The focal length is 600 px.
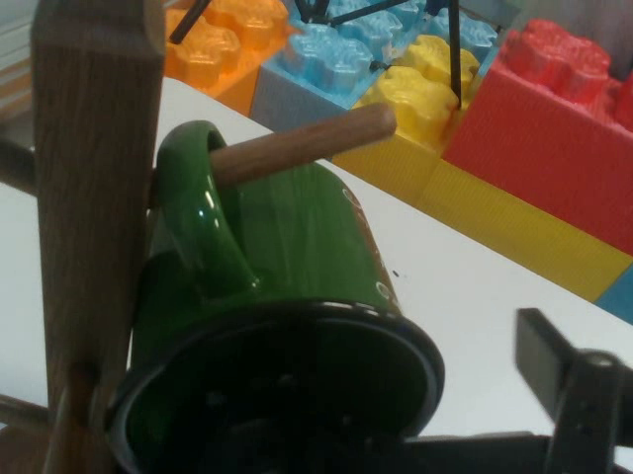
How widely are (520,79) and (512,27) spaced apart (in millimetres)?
307

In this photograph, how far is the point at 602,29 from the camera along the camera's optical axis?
2.962 ft

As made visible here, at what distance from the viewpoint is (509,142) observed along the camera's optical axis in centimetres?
80.9

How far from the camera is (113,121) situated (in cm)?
12.9

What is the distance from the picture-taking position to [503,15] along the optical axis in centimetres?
121.9

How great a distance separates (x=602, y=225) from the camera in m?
0.82

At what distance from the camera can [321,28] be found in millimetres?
949

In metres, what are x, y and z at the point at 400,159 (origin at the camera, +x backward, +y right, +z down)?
(-0.891, 0.123, -0.114)

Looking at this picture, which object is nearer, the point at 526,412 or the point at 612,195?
the point at 526,412

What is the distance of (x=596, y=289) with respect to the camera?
88.9 centimetres

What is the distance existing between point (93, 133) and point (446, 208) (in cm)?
81.4

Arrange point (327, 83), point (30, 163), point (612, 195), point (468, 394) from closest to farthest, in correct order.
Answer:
1. point (30, 163)
2. point (468, 394)
3. point (612, 195)
4. point (327, 83)

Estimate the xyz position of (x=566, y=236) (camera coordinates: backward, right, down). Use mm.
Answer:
(-857, 354, 1)

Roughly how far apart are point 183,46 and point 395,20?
441mm

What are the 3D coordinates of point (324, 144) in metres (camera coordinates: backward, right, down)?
(-0.146, 0.002, -0.022)

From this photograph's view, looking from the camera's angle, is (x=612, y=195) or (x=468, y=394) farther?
(x=612, y=195)

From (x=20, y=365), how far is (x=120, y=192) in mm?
295

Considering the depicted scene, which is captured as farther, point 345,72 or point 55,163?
point 345,72

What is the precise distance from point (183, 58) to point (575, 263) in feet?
2.03

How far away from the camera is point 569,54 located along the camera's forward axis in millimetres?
773

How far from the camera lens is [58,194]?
14.1 centimetres

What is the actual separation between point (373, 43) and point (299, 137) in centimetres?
90.1

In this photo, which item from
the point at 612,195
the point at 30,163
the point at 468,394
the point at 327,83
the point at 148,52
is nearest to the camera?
the point at 148,52
